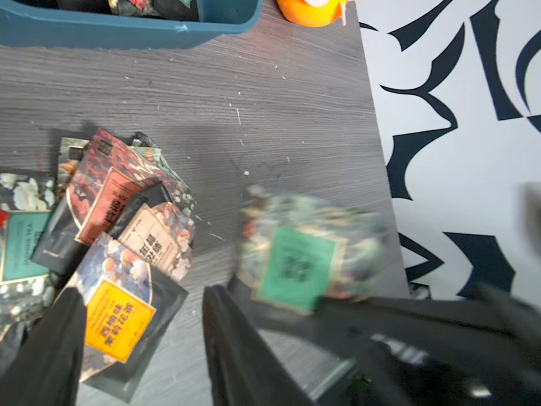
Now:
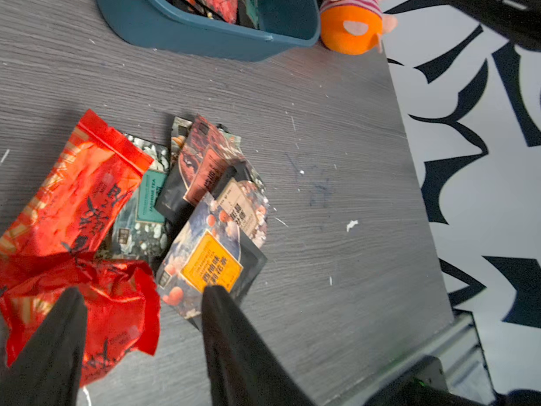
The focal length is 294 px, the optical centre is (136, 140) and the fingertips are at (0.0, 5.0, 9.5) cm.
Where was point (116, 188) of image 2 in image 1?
out of view
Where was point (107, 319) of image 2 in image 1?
out of view
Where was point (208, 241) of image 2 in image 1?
[105, 290]
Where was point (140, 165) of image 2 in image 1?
out of view
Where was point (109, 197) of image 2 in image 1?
out of view
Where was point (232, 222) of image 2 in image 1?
[140, 261]
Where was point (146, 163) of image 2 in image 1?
out of view
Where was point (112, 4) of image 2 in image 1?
out of view
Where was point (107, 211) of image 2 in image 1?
out of view
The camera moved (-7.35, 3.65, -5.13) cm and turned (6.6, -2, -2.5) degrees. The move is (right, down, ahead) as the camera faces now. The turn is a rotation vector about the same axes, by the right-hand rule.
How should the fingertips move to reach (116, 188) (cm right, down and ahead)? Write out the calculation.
Match in image 1: out of view, so can't triangulate
Depth ≈ 18.7 cm
Right of the camera ≈ -1.2 cm
Down from the camera ≈ 2.9 cm
From the fingertips = (right, down, depth) − fingertips = (-1.2, 2.9, 18.7) − (0.0, 5.0, 9.5) = (-1.2, -2.1, 9.2) cm
Between the fingers? no
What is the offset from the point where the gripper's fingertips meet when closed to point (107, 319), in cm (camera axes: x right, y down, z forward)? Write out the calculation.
Match in image 1: out of view, so can't triangulate
Depth ≈ 15.7 cm
Right of the camera ≈ -1.5 cm
Down from the camera ≈ 9.0 cm
From the fingertips = (right, down, depth) − fingertips = (-1.5, 9.0, 15.7) − (0.0, 5.0, 9.5) = (-1.5, 4.0, 6.2) cm
Between the fingers? no
